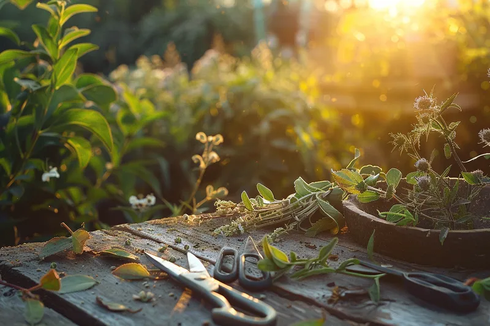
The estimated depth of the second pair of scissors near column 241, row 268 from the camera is 78.5 cm.
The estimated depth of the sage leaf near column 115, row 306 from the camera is 72.6 cm.
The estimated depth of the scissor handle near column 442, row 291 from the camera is 71.9 cm.
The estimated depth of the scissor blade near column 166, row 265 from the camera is 80.1 cm.
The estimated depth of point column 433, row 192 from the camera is 85.3 cm.
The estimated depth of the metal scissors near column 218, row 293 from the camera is 73.2 cm.
